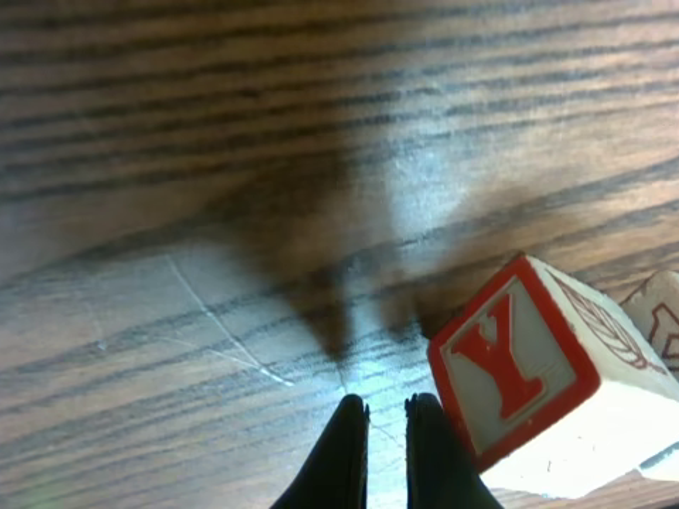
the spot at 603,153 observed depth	7.0 cm
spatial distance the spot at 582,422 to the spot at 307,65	6.3 cm
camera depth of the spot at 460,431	7.6 cm
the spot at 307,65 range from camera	5.8 cm
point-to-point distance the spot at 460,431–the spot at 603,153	5.2 cm
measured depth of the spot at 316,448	7.1 cm
